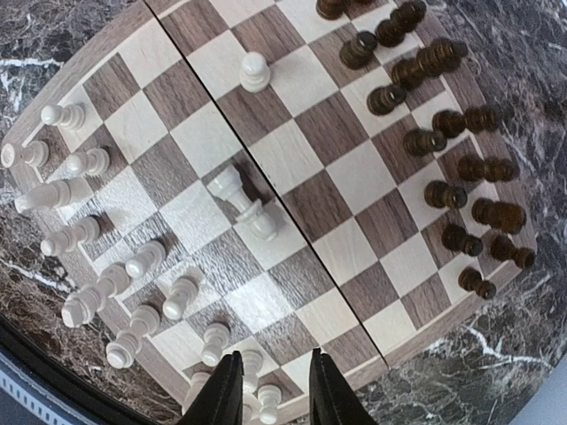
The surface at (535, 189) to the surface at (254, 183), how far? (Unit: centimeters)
That's roughly 22.6 centimeters.
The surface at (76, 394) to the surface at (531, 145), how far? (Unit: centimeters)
That's roughly 46.1 centimeters.
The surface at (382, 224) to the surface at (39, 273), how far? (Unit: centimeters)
That's roughly 25.7 centimeters.
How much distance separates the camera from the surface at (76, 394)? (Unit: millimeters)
The depth is 215 millimeters.
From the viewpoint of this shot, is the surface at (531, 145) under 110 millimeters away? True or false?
False.
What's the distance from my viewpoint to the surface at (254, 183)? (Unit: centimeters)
Approximately 15.7 centimeters.
